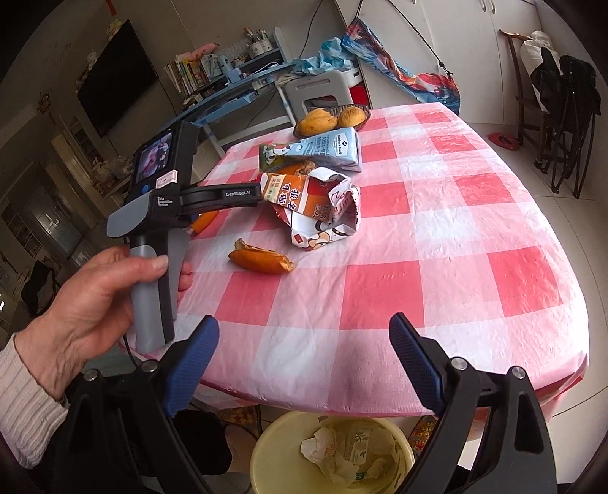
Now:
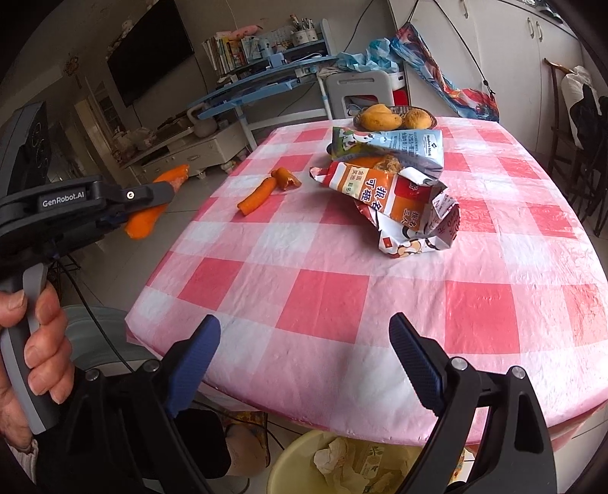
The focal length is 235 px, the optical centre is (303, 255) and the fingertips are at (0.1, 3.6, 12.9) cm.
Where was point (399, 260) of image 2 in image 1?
[310, 252]
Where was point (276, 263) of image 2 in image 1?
[217, 270]
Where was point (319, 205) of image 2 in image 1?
[254, 215]
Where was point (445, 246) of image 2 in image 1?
[353, 232]
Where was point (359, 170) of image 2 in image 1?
[277, 178]
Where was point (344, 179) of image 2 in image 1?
[266, 187]
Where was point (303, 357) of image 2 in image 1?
[229, 340]
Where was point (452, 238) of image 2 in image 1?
[355, 225]
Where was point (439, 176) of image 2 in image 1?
[358, 168]
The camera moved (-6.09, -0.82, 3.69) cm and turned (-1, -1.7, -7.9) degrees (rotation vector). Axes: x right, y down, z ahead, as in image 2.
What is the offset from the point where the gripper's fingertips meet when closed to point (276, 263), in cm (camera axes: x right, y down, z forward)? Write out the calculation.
In image 1: (217, 270)
Lens distortion: too large to triangulate
Depth by eye ≈ 19.8 cm
Right of the camera = (x − centre x) × depth / focal length = (276 − 303) × 19.8 / 235 = -2.3 cm
Down from the camera = (y − centre y) × depth / focal length = (263 − 255) × 19.8 / 235 = 0.7 cm
From the fingertips = (right, down, depth) − fingertips = (-2.3, 0.7, 19.8) − (0.1, 3.6, 12.9) = (-2.4, -2.9, 6.9) cm
Between the fingers? no
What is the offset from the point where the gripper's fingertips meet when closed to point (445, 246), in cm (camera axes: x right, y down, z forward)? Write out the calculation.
In image 1: (353, 232)
Lens distortion: too large to triangulate
Depth by eye ≈ 15.0 cm
Right of the camera ≈ 10.4 cm
Down from the camera ≈ -0.7 cm
From the fingertips = (right, down, depth) − fingertips = (10.4, -0.7, 15.0) − (0.1, 3.6, 12.9) = (10.3, -4.3, 2.1) cm
Between the fingers? no
